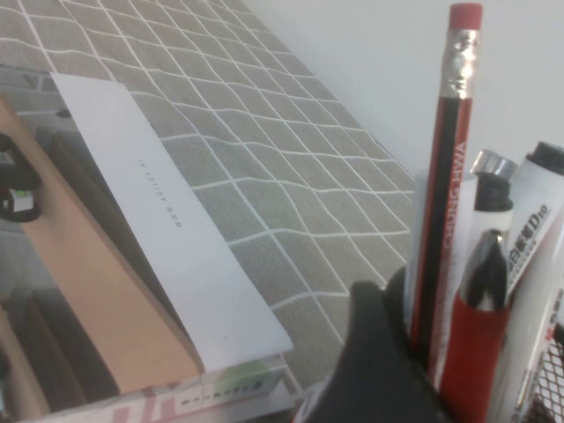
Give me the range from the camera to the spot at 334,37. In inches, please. 23.4 inches
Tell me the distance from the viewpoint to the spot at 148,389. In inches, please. 7.2 inches
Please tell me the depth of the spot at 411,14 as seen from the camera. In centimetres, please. 51.5 centimetres
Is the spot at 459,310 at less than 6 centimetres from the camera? nope
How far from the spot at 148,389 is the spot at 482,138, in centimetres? 38.3 centimetres
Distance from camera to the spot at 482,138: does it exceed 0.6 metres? nope
